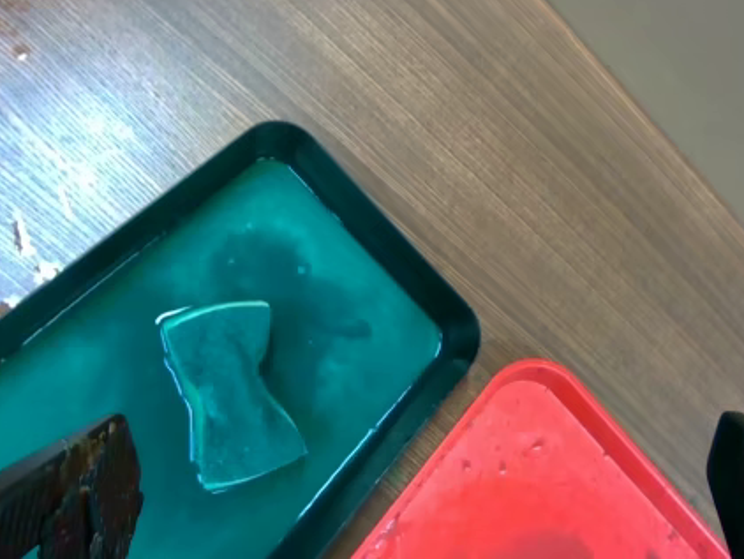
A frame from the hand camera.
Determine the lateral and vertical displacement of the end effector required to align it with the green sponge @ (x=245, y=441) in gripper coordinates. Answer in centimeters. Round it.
Left: 9 centimetres, down: 15 centimetres.

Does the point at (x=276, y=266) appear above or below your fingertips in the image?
Above.

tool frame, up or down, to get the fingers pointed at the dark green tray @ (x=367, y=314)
Down.

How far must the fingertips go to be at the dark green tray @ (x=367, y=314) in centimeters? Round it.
27 centimetres.

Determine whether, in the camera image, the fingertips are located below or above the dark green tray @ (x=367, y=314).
Below.

